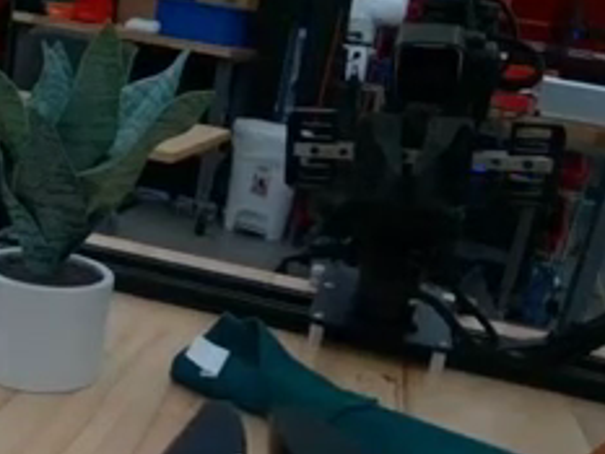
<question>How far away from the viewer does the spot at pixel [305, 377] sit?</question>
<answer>Estimated at 60.6 cm.</answer>
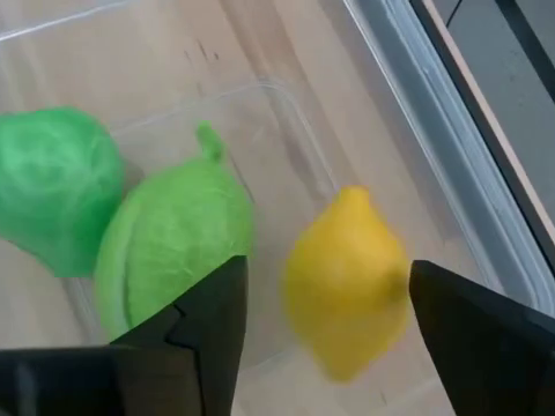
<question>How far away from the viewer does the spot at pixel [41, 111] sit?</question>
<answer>Estimated at 13.1 cm.</answer>
